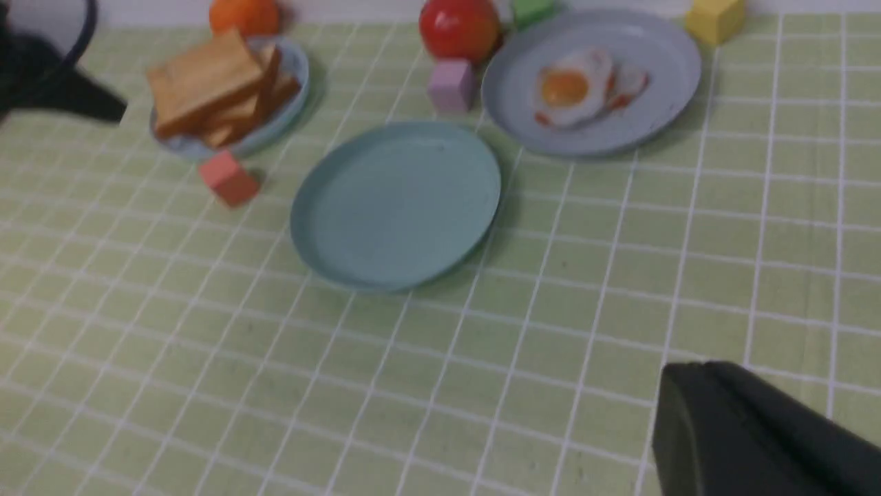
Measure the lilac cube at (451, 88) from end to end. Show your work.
True size ≈ 4.8 cm
Opposite edges: (451, 59), (451, 112)
Size in pixels = 112 − 59 = 53 px
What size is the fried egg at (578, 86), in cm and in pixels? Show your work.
True size ≈ 7.3 cm
Opposite edges: (534, 103), (614, 73)
Size in pixels = √((614 − 534)² + (103 − 73)²) = 85 px
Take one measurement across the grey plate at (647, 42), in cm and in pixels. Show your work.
True size ≈ 18.7 cm
Opposite edges: (482, 82), (698, 82)
Size in pixels = 698 − 482 = 216 px
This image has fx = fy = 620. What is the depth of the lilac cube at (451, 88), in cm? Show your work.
Distance = focal length × true size ÷ size in pixels = 620 × 4.8 ÷ 53 = 56.2 cm
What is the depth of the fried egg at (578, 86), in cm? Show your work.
Distance = focal length × true size ÷ size in pixels = 620 × 7.3 ÷ 85 = 53.2 cm
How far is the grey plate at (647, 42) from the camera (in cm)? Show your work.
Distance = focal length × true size ÷ size in pixels = 620 × 18.7 ÷ 216 = 53.7 cm
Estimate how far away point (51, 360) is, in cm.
55.2
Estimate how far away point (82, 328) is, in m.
0.56
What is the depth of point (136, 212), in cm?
63.1
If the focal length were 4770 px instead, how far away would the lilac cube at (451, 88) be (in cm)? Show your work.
Distance = focal length × true size ÷ size in pixels = 4770 × 4.8 ÷ 53 = 432.0 cm
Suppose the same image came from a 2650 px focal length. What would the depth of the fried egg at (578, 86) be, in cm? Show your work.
Distance = focal length × true size ÷ size in pixels = 2650 × 7.3 ÷ 85 = 227.6 cm
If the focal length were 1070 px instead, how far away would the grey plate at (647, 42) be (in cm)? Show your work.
Distance = focal length × true size ÷ size in pixels = 1070 × 18.7 ÷ 216 = 92.6 cm
